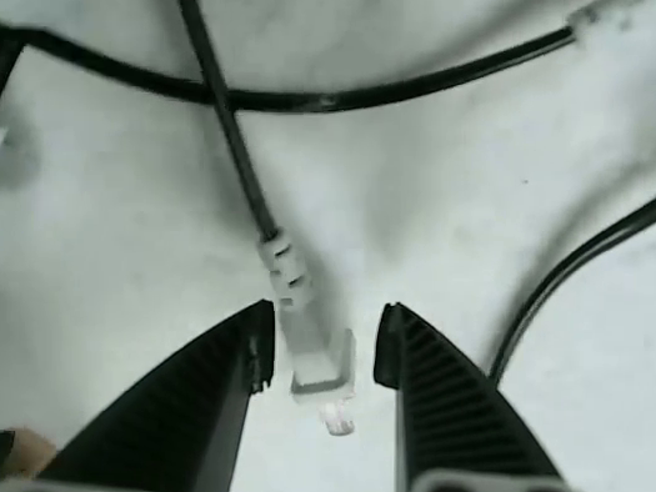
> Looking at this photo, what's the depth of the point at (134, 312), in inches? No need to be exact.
Approximately 6 inches.
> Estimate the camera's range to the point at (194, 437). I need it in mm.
Depth: 90 millimetres.
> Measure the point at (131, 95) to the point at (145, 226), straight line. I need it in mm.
It's about 31 millimetres.
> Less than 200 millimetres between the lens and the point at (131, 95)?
Yes
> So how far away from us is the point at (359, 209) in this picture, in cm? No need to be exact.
Somewhere near 13 centimetres.
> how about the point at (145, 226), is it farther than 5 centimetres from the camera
Yes
